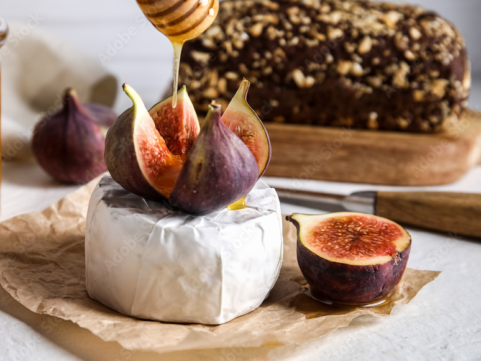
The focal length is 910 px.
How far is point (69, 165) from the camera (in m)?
0.540
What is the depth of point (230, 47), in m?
0.582
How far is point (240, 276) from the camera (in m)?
0.374
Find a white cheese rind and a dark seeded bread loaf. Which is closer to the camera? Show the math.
White cheese rind: pixel (182, 255), depth ≈ 36.6 cm
Dark seeded bread loaf: pixel (330, 63), depth ≈ 57.8 cm
Depths: 36.6 < 57.8
Answer: white cheese rind
